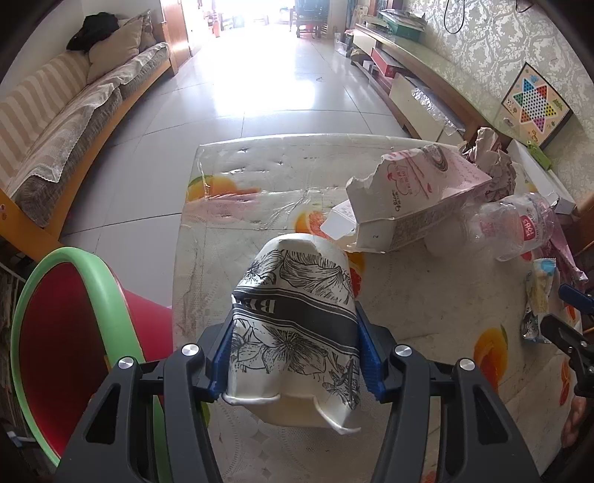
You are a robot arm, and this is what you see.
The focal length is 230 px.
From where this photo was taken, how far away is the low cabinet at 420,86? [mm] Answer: 714 millimeters.
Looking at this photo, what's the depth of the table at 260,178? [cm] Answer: 19.0 centimeters.
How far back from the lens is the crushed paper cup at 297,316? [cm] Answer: 9.1 centimeters.
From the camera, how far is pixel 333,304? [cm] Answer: 9.5 centimeters.
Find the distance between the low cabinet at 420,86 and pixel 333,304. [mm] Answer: 1113 millimeters.
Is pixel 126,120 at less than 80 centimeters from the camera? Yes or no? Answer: No.
